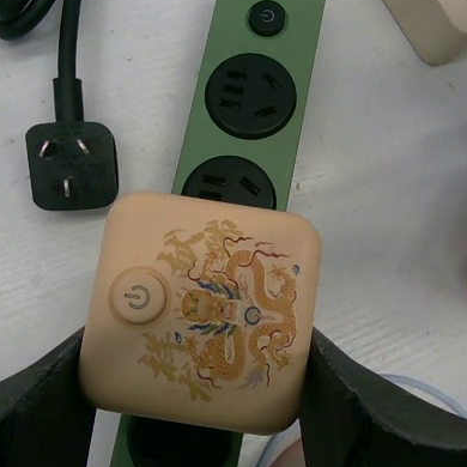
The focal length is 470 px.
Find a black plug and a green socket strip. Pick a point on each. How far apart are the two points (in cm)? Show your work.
Black plug: pixel (71, 151), depth ≈ 17.9 cm
Green socket strip: pixel (247, 115), depth ≈ 18.6 cm
Difference in the image plane ≈ 7.0 cm
Depth difference = 18.6 - 17.9 = 0.7 cm
Straight-line distance = sqrt(difference in the image plane^2 + depth difference^2) = sqrt(7.0^2 + 0.7^2) = 7.0 cm
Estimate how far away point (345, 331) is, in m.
0.220
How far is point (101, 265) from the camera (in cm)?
11.7
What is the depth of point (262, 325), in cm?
11.4
